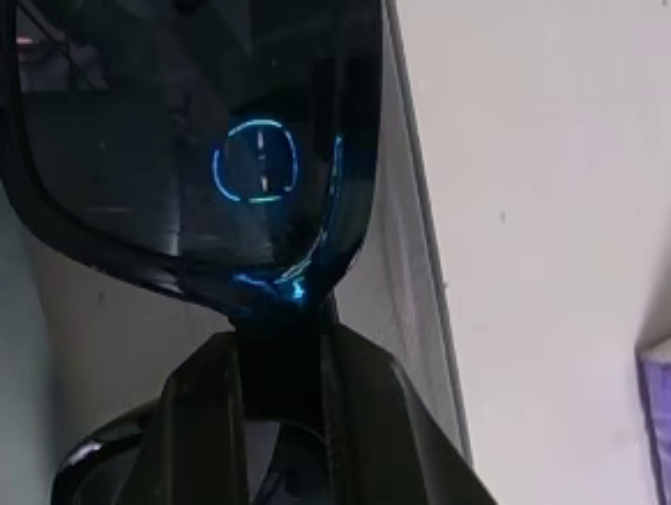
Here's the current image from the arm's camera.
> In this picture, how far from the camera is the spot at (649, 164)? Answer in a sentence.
In camera coordinates, the spot at (649, 164) has a depth of 275 millimetres.
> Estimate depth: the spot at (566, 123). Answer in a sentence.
Looking through the camera, the spot at (566, 123) is about 253 millimetres away.
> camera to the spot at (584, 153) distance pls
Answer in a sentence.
The estimated depth of the spot at (584, 153) from the camera is 258 millimetres.
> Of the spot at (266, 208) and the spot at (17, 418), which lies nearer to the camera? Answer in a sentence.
Of the two, the spot at (266, 208) and the spot at (17, 418), the one nearest the camera is the spot at (266, 208).
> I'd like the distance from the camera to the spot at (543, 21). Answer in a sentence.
The distance from the camera to the spot at (543, 21) is 243 millimetres.
